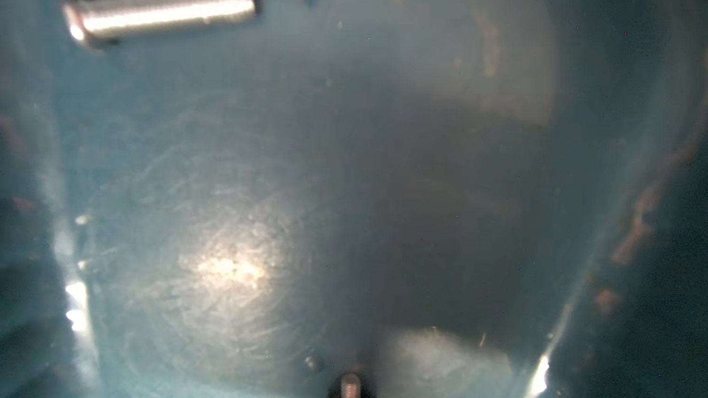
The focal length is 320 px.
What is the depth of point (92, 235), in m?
0.077
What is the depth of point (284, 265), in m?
0.081
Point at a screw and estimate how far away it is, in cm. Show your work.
Pixel: (107, 17)
Opposite edges: (64, 17), (253, 15)
Size in pixels = √((253 - 64)² + (17 - 15)²) = 189 px
Physical size ≈ 3.5 cm
Depth = focal length × physical size / size in pixels = 320 × 3.5 / 189 = 5.9 cm
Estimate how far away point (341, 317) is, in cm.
8.7
